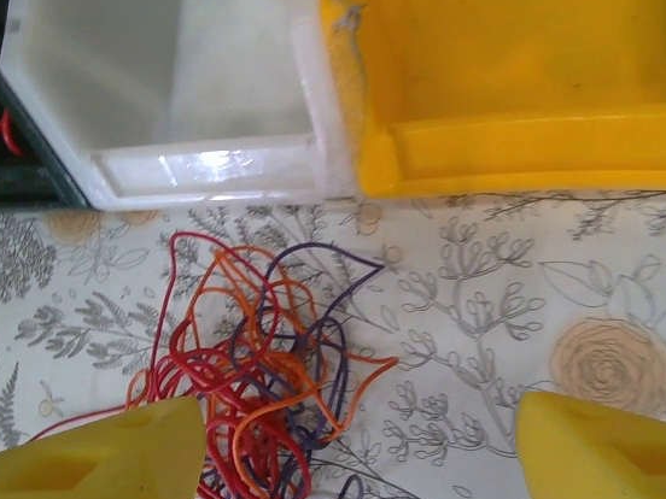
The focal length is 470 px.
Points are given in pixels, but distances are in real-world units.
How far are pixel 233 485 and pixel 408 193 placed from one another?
0.127 meters

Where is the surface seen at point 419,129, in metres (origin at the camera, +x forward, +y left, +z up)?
(0.150, -0.028, 0.039)

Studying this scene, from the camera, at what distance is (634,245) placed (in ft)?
0.540

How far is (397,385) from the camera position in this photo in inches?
7.35

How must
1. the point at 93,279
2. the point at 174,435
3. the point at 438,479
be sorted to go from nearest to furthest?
the point at 174,435, the point at 438,479, the point at 93,279

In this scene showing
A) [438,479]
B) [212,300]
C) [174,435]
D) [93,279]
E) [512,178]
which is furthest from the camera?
[93,279]

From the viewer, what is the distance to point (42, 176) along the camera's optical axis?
20.8 centimetres

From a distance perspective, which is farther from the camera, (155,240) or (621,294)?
(155,240)

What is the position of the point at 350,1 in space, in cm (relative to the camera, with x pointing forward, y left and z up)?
(12.7, -0.5, 6.8)

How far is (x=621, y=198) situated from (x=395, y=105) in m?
0.091

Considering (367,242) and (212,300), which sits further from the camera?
(212,300)

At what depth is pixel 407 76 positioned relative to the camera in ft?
0.649

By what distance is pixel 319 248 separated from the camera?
205 millimetres

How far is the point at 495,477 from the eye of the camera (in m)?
0.171

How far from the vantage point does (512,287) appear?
177 millimetres

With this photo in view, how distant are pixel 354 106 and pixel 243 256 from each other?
0.323 feet

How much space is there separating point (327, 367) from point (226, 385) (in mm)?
41

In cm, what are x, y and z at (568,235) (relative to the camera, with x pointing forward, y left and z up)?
(17.3, -8.9, 0.5)

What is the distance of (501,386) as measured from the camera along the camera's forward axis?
174 mm

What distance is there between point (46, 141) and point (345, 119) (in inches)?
4.91

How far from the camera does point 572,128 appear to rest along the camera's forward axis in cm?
13.9

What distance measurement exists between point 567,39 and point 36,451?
0.207 metres
